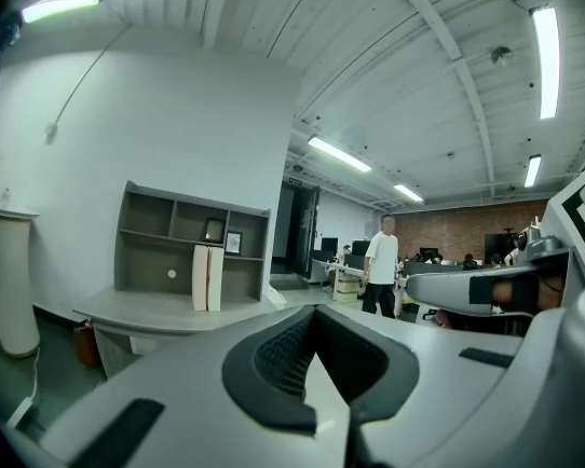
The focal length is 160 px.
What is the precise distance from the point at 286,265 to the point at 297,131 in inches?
128.79

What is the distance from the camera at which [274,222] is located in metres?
1.198

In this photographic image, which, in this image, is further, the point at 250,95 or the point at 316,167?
the point at 316,167

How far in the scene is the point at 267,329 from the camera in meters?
0.078

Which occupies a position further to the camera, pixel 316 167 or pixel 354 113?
pixel 316 167

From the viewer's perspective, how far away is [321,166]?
10.202 feet

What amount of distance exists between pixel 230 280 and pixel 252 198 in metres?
0.588

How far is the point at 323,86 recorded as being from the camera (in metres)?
1.423

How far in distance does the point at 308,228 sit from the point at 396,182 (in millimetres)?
2320

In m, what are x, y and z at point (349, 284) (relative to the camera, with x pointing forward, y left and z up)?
(3.118, -1.144, -1.036)

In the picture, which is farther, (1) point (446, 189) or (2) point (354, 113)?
(1) point (446, 189)

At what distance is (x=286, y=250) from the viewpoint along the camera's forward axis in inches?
173.32

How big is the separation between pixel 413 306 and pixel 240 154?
121.99 inches

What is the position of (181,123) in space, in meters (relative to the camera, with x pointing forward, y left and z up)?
(0.876, 0.766, 0.739)

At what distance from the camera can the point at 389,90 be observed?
1.227 m

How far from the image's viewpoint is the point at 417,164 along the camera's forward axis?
2446mm

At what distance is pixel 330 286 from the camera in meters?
3.780

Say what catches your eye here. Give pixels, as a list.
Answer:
- desk [158, 308]
